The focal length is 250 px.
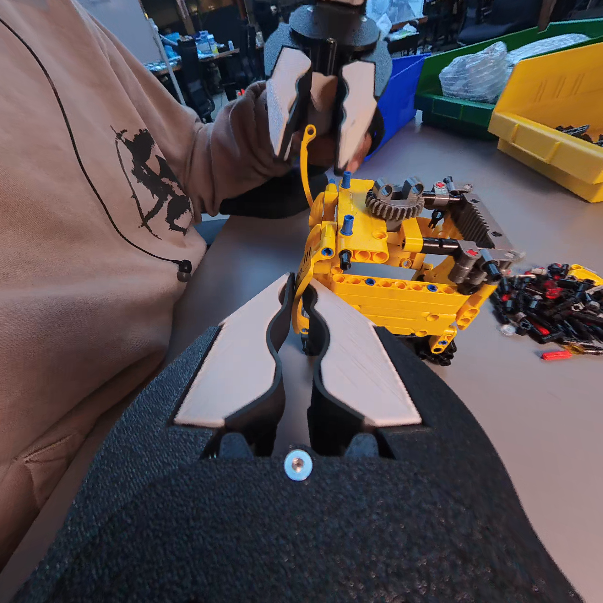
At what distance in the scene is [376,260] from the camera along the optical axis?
11.7 centimetres

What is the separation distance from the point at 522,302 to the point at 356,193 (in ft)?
0.532

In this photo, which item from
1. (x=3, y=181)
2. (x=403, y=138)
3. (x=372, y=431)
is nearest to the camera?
(x=372, y=431)

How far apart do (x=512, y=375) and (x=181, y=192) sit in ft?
1.218

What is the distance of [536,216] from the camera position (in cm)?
27.5

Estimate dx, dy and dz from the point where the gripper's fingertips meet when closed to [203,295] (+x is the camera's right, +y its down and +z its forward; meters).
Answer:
(-0.109, 0.008, 0.128)

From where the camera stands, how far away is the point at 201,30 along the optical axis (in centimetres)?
400.8

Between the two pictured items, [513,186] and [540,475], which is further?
[513,186]

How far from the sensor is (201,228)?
400 millimetres

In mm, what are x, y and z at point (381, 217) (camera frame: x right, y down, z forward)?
(40, -42, 127)

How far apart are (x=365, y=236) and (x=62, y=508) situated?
246 mm

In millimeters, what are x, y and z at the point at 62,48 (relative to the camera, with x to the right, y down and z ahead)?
(-196, -207, 207)

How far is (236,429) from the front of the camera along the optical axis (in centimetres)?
6.4

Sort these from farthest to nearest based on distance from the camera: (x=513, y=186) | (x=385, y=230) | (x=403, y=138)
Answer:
(x=403, y=138), (x=513, y=186), (x=385, y=230)

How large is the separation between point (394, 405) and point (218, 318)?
0.701 feet

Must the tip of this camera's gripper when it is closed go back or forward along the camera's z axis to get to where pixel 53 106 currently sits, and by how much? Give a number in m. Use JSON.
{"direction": "forward", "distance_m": 0.037}

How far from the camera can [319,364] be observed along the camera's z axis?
0.079 m

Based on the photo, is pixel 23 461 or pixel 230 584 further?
pixel 23 461

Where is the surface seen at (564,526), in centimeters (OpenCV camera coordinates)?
(12.4, 10.6, 12.0)

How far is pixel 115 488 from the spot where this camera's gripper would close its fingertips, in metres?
0.120

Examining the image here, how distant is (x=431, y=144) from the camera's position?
0.456 m

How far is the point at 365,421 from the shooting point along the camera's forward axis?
6.4 centimetres

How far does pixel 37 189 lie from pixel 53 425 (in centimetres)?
15.7

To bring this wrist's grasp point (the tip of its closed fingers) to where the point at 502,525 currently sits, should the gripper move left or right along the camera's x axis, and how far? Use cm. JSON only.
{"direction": "right", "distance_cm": 3.7}

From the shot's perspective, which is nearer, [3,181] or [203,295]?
[3,181]

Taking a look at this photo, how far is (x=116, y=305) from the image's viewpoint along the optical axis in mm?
199

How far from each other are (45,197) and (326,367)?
22.8cm
